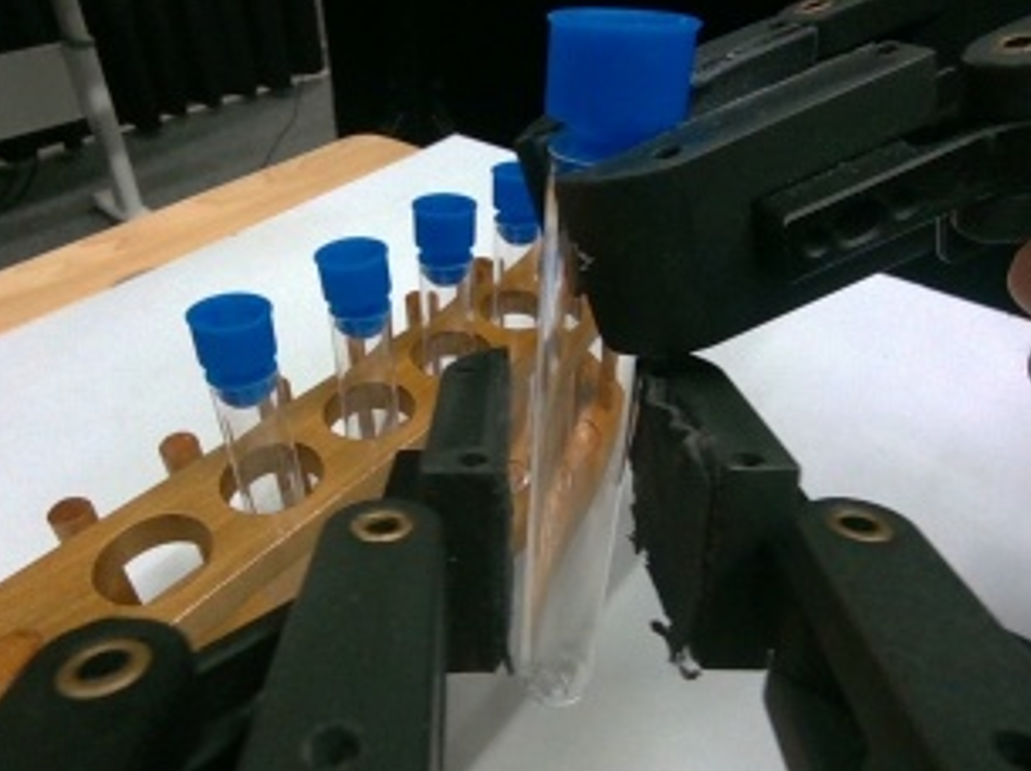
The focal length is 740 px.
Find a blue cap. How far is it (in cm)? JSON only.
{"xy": [620, 49], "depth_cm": 7.9}
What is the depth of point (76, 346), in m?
0.34
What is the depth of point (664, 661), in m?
0.23
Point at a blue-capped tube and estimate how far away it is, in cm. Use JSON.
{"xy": [356, 278], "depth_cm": 16.1}
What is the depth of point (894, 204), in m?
0.08
